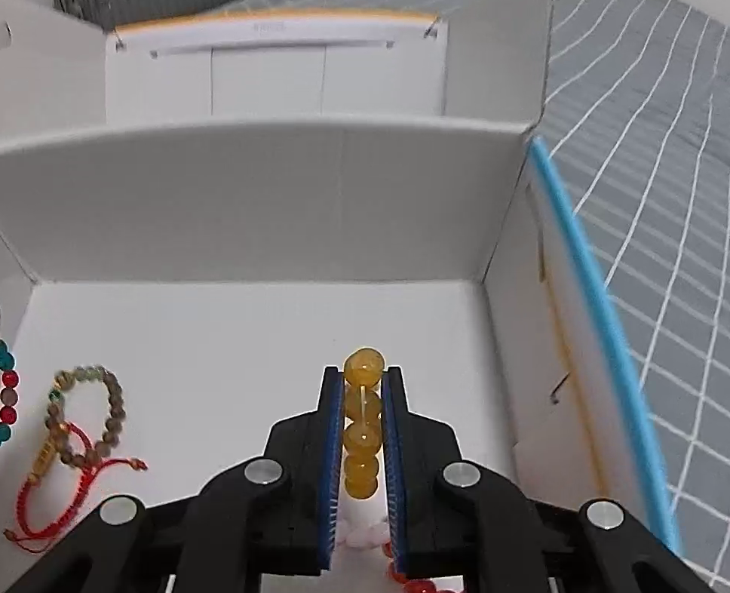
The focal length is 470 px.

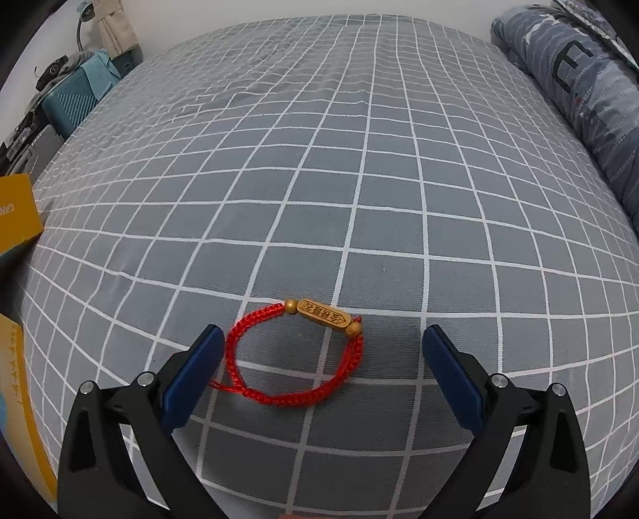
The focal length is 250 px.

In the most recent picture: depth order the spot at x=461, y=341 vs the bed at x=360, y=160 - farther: The bed at x=360, y=160
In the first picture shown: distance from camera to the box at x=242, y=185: 230mm
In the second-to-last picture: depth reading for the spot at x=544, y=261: 198mm
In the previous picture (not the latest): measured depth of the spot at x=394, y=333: 276mm
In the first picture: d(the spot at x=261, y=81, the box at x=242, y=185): 222mm
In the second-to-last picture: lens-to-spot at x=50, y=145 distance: 195mm
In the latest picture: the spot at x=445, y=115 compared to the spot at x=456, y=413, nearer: The spot at x=456, y=413
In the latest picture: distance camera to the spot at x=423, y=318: 121mm
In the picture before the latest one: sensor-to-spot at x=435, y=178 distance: 230mm
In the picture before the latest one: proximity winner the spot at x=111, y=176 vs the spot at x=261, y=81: The spot at x=111, y=176
